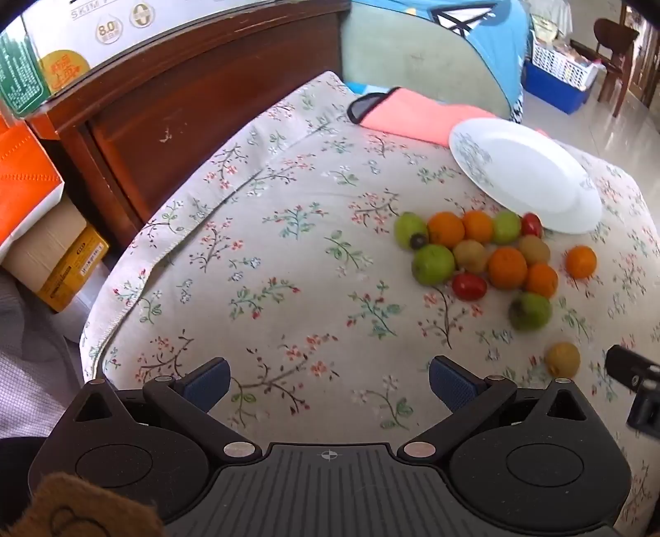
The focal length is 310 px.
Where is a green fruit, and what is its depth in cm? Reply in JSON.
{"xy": [434, 265], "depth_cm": 20.7}
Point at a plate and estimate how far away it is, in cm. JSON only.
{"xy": [516, 165], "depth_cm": 29.8}
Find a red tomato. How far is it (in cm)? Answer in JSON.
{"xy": [468, 288], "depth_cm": 20.4}
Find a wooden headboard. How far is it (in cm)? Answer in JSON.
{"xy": [138, 124], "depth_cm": 21.5}
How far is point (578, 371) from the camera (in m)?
0.171
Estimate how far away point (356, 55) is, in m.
0.444
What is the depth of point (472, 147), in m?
0.302
